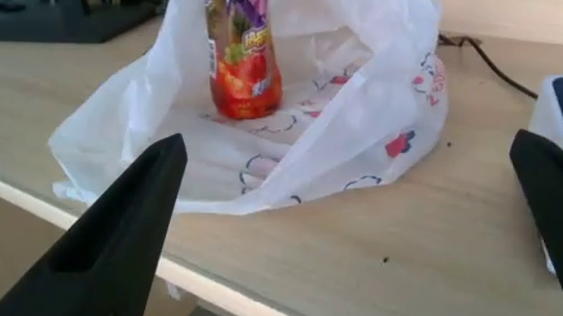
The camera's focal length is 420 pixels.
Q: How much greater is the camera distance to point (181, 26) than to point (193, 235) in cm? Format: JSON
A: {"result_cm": 10.3}
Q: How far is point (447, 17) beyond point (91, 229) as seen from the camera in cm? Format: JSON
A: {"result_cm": 46.6}
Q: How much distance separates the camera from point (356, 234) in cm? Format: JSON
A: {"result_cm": 24.2}
